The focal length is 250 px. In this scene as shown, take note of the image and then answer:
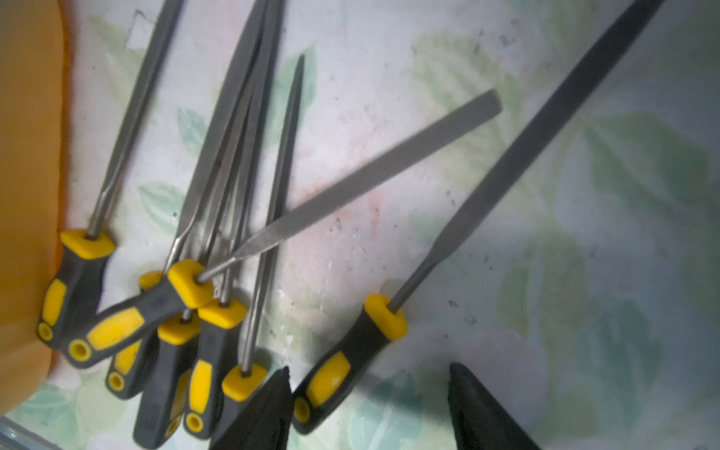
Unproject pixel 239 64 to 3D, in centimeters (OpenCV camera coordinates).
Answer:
(-4.4, -5.5, 9.0)

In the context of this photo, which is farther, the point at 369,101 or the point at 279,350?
the point at 279,350

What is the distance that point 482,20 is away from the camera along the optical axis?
0.247 ft

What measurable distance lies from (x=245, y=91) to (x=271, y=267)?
0.06m

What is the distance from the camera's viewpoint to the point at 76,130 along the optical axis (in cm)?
11.1

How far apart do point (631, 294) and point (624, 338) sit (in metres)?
0.01

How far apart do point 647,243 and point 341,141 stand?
101 millimetres

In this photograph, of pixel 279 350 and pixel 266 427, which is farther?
pixel 279 350

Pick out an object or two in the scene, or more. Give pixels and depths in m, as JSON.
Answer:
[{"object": "table", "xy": [584, 273], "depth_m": 0.082}]

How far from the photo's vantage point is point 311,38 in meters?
0.09

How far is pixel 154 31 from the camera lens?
0.10 meters

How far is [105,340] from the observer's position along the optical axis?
0.09m

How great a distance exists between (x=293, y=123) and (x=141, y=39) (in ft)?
0.23

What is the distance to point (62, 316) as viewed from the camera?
11.5 cm

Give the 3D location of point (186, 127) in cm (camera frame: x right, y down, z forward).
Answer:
(-6.9, -3.8, 10.1)

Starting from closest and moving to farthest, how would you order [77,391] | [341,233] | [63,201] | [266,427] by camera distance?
[266,427]
[341,233]
[63,201]
[77,391]

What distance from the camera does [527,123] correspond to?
7.7cm

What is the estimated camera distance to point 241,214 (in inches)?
3.90
